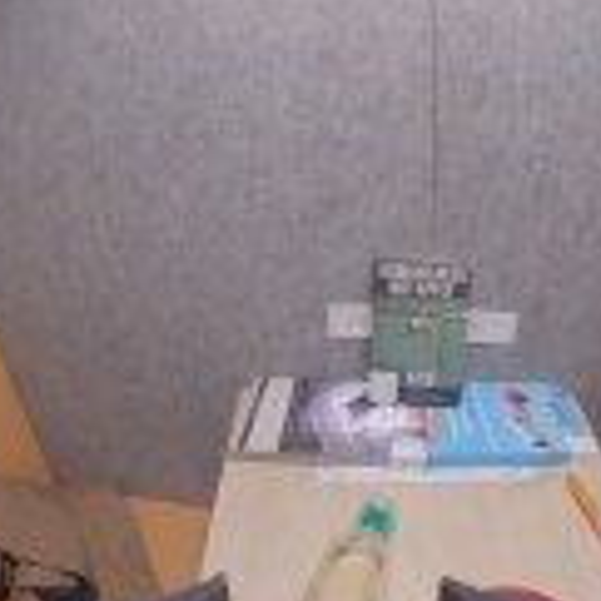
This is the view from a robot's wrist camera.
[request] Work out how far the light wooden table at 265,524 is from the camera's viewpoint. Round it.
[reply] 0.44 m.
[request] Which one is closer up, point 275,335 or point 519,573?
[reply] Point 519,573.
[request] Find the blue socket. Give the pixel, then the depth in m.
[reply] Can't see any blue socket.
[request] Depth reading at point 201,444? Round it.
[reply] 0.78 m.
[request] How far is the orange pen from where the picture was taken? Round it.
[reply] 0.40 m.
